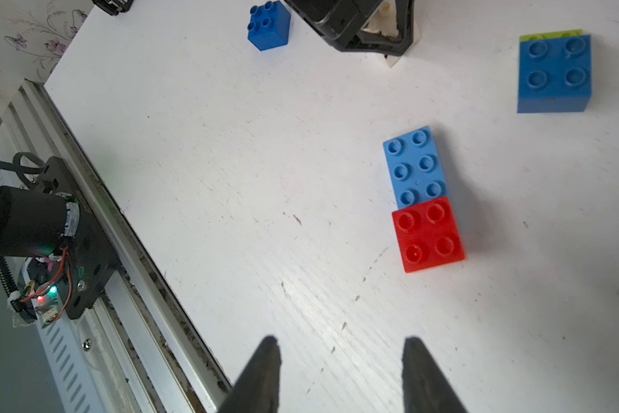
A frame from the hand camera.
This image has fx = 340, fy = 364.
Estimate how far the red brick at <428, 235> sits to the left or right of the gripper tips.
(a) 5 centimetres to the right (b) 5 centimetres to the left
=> (a) 5 centimetres to the right
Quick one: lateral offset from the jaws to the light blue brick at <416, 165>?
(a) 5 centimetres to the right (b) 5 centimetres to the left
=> (a) 5 centimetres to the right
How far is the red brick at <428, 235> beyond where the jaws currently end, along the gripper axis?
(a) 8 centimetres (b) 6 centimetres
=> (a) 8 centimetres
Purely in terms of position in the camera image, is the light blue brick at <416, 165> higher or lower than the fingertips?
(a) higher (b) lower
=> (a) higher
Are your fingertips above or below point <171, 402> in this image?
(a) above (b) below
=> (a) above
